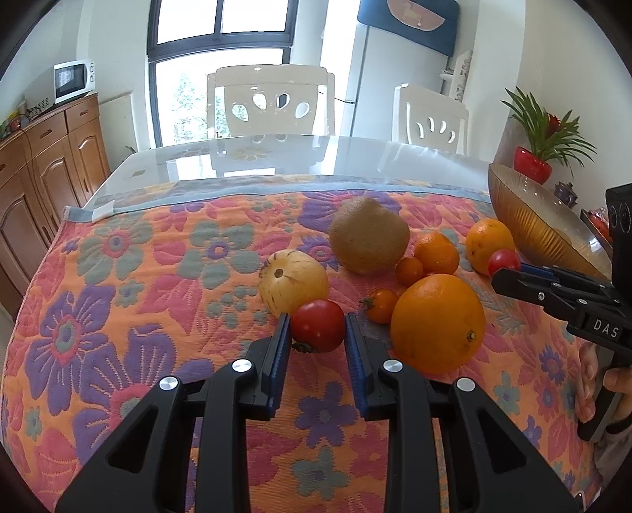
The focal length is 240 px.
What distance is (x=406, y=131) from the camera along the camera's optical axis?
62.7cm

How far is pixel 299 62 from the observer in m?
1.271

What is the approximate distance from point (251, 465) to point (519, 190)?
0.525 meters

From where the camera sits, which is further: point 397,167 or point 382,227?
point 397,167

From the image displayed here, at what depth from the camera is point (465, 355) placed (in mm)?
104

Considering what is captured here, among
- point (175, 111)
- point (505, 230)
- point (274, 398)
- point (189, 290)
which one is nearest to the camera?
point (274, 398)

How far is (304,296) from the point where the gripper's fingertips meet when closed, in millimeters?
17

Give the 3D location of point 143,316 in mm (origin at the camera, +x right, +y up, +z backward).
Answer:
(-119, -38, -134)

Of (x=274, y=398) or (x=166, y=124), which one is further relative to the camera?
(x=166, y=124)

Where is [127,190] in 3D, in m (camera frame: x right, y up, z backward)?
(-0.281, 0.105, -0.272)

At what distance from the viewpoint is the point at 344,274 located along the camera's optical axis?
0.187 metres

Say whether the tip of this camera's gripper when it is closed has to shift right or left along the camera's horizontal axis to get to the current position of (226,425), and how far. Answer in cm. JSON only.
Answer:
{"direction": "left", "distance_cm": 2.4}

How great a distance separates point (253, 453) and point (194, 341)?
0.074 metres

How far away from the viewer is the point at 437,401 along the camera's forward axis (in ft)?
0.205

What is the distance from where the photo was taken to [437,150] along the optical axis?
1.874 feet

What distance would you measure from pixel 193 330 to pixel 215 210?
0.130 meters

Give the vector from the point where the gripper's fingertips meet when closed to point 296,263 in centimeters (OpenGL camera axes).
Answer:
(-1.1, 3.3, -0.7)

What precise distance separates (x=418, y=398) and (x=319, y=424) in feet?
0.231

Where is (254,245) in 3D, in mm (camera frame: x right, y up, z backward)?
(-51, 13, -199)

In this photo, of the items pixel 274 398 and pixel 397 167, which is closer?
pixel 274 398

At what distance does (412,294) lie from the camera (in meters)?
0.125

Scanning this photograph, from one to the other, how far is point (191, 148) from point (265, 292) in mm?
413

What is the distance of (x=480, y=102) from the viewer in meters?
0.618

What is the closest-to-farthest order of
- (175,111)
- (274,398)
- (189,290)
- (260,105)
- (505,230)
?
(274,398) → (189,290) → (505,230) → (260,105) → (175,111)

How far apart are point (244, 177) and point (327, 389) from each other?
0.276 m

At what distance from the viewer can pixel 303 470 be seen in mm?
87

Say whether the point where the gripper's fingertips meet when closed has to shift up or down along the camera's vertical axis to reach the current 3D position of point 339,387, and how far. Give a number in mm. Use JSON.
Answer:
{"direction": "down", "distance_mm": 36}
